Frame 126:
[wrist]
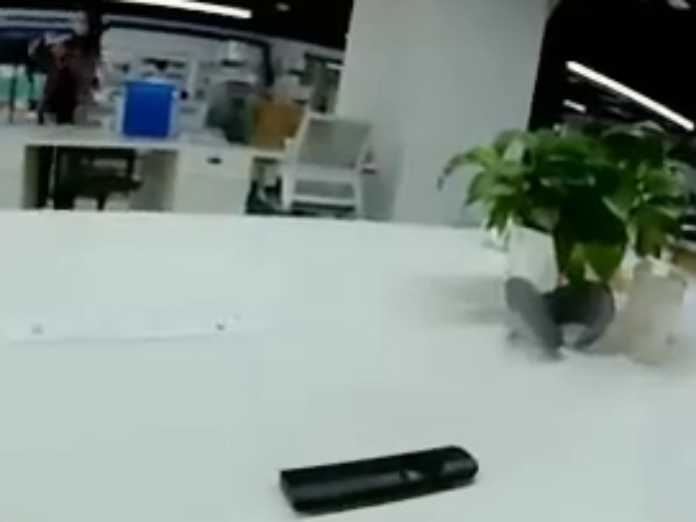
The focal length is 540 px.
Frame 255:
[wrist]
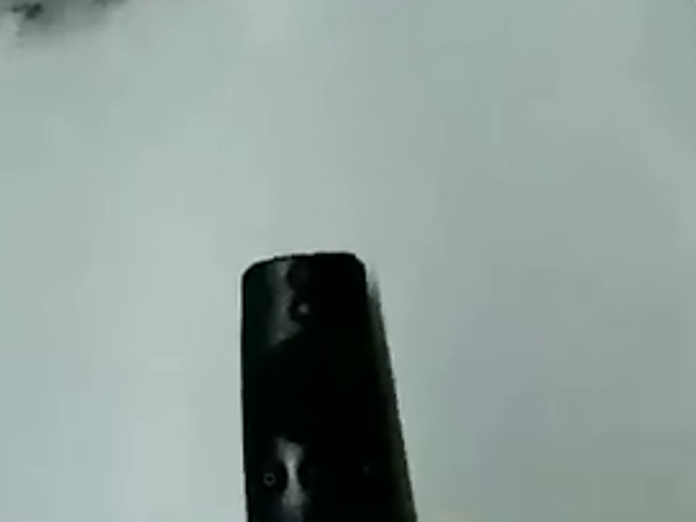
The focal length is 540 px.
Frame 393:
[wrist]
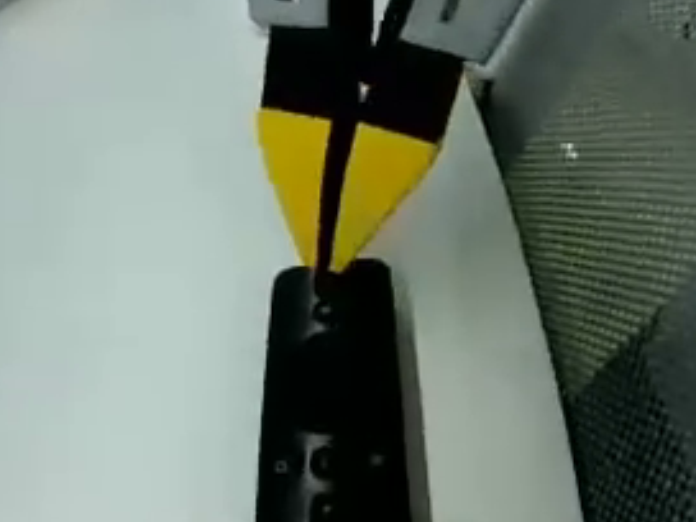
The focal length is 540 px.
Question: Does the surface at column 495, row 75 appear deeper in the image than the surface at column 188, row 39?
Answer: Nope

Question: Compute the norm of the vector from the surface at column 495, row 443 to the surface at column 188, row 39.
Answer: approx 1.0 ft

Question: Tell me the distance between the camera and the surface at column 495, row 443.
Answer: Roughly 0.5 ft from the viewpoint.

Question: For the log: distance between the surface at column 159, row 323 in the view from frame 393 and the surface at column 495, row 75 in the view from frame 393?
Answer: Around 0.7 ft.

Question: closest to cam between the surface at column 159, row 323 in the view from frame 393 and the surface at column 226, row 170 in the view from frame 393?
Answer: The surface at column 159, row 323 in the view from frame 393.

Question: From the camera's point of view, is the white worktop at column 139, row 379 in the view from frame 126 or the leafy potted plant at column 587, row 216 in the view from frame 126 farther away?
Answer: The farther one is the leafy potted plant.

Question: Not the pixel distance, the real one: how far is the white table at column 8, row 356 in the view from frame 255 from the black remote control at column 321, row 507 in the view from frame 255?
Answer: About 0.4 ft.

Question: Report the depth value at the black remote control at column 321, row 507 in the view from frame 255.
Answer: Estimated at 0.4 ft.

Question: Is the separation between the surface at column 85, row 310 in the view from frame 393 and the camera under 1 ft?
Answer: Yep

